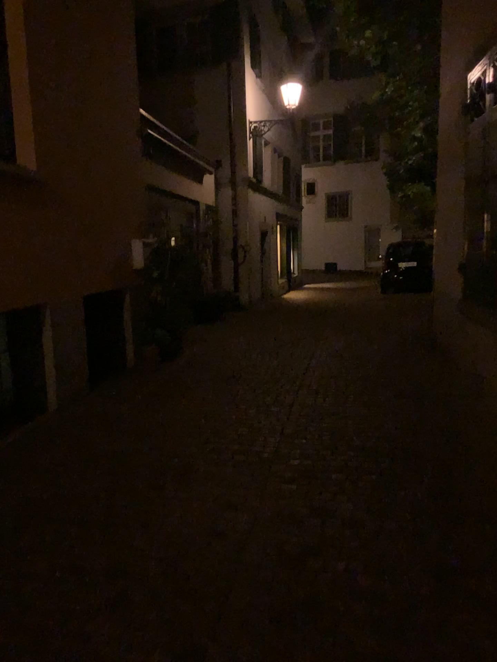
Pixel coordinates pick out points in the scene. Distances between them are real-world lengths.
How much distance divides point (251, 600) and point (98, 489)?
138cm

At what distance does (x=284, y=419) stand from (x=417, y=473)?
142 cm

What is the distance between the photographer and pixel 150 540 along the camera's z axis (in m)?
2.78

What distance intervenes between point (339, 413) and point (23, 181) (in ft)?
10.6

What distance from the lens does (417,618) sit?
7.09ft

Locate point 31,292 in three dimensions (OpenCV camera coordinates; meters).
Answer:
(-1.77, -0.26, 4.50)

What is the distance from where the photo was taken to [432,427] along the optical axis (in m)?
4.33

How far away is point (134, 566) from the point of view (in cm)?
257

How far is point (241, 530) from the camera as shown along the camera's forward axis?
288 cm

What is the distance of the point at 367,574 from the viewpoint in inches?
97.3

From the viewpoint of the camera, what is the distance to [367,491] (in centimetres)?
327

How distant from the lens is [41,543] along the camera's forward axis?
2.76 meters

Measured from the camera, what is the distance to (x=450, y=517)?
2.92 m

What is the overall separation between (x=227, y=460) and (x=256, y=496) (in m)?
0.57

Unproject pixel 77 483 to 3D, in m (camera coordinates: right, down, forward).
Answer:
(-1.06, 0.99, 3.42)

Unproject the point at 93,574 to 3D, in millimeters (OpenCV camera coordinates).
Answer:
(-703, 1142, 2506)

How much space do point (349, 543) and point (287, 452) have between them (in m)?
1.22
